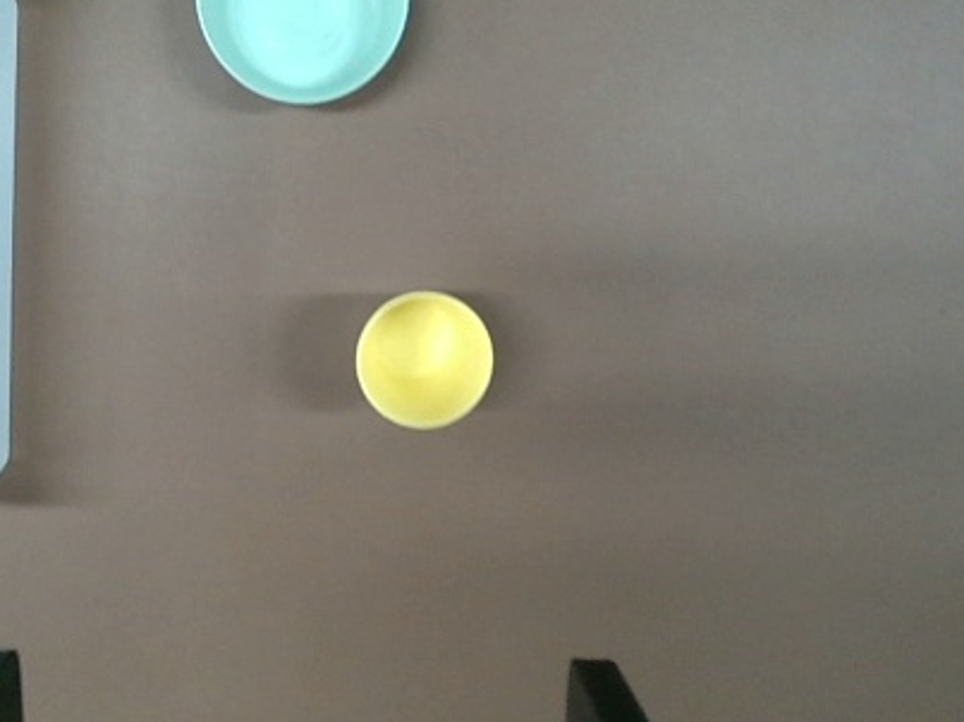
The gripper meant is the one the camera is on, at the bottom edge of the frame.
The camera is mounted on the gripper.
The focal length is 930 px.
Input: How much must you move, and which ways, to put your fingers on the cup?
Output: Right by 5.5 cm, up by 2.2 cm, forward by 44.2 cm
